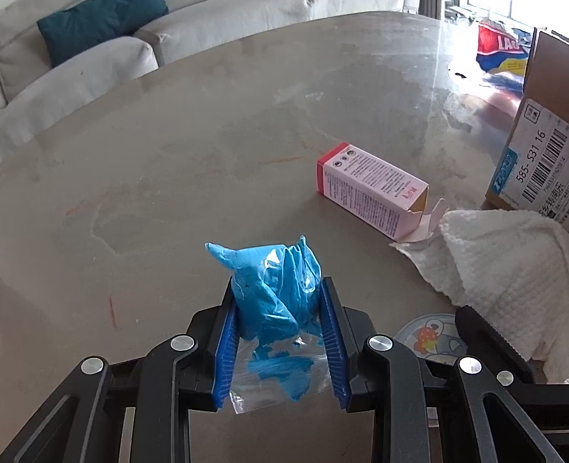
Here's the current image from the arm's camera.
**Question:** I'm checking: the surface at (444, 74) further than 130 millimeters from the camera?
A) Yes
B) No
**Answer:** A

**Question:** Which is closest to the camera between the surface at (41, 94) and the surface at (140, 253)?
A) the surface at (41, 94)
B) the surface at (140, 253)
**Answer:** B

**Question:** the depth at the surface at (410, 188)?
A) 109 millimeters
B) 164 millimeters
**Answer:** B

**Question:** Find out if the surface at (60, 193) is farther than 380 millimeters from the camera
A) No
B) Yes
**Answer:** A

**Question:** What's farther from the viewpoint: the surface at (353, 417) or the surface at (275, 99)?
A) the surface at (353, 417)
B) the surface at (275, 99)
**Answer:** B

